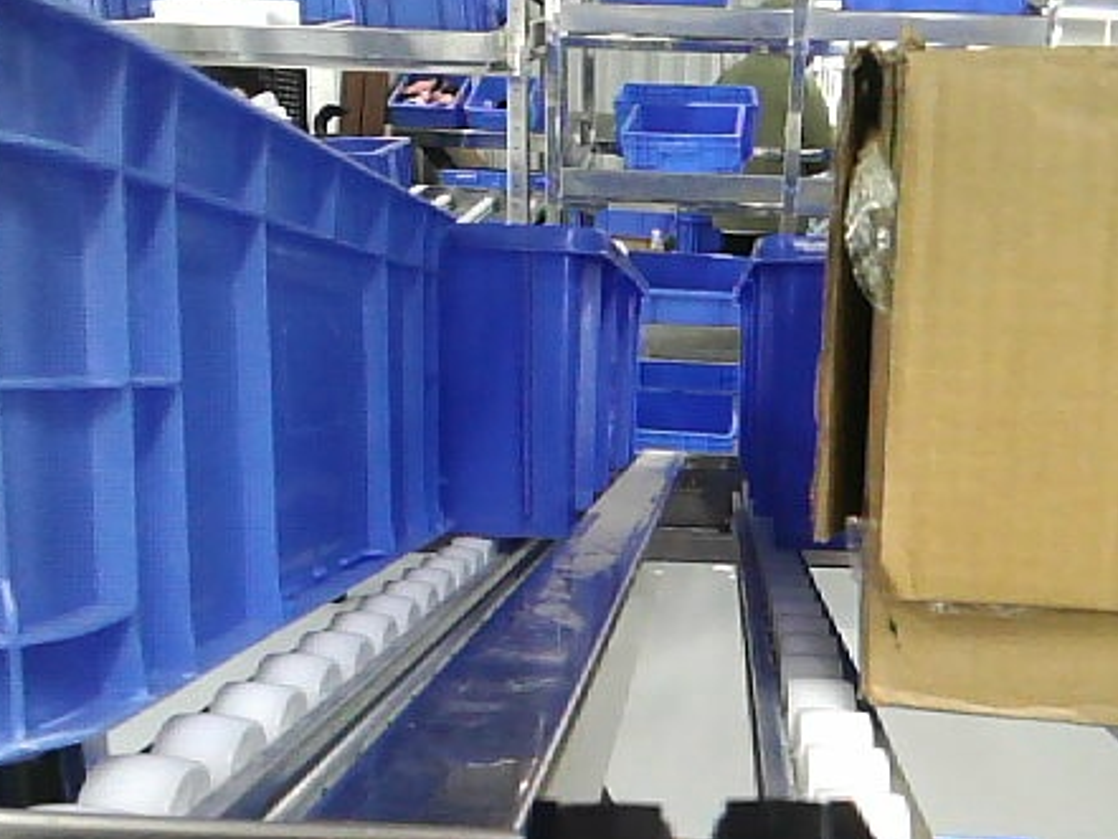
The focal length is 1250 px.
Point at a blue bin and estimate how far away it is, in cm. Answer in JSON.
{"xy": [160, 416], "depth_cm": 32.3}
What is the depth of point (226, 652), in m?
0.358
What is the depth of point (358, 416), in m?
0.517
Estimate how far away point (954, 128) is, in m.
0.343
